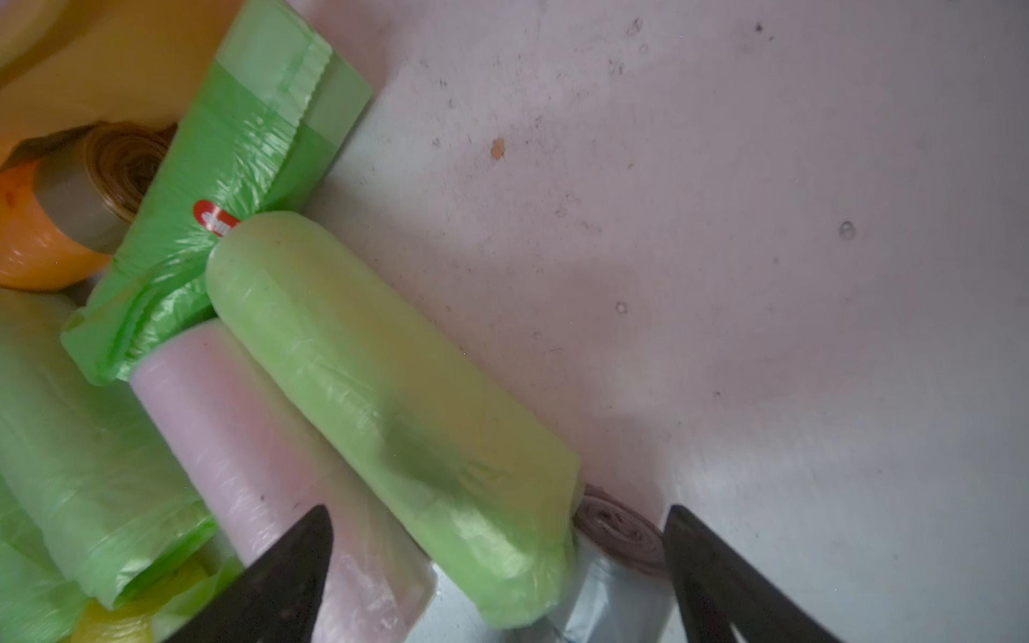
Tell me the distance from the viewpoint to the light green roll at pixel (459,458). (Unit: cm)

11

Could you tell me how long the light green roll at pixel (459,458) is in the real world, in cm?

15

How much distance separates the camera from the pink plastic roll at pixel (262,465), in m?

0.13

